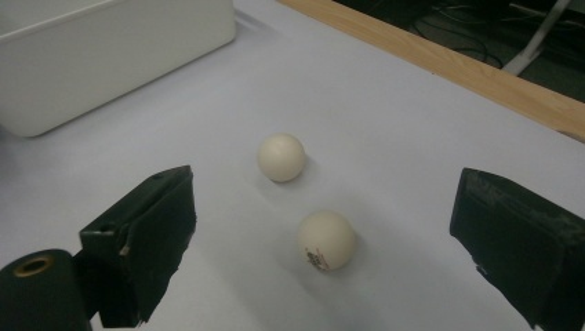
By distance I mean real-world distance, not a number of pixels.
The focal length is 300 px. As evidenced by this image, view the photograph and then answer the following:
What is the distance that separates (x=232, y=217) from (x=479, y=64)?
372 millimetres

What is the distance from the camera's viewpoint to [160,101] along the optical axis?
1.062 feet

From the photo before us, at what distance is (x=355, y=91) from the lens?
0.33 meters

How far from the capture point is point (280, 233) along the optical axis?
229 millimetres

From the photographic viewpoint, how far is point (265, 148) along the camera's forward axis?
237 mm

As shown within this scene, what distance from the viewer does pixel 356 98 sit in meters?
0.32

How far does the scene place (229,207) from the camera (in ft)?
0.80

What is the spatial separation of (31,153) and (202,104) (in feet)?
0.54

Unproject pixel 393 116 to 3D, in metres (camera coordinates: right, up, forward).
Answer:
(0.104, 0.049, 0.306)

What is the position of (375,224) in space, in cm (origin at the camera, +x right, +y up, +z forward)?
(6.5, -4.6, 23.2)

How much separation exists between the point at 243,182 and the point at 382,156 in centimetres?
12.8

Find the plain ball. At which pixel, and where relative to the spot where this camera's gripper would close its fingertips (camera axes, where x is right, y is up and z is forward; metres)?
(282, 157), offset (-0.016, 0.012, 0.119)

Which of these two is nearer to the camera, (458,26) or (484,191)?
(484,191)

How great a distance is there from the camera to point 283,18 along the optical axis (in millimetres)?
430

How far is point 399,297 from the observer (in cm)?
19.9

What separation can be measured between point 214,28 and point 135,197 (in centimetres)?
34.1

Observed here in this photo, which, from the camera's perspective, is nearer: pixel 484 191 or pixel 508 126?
pixel 484 191
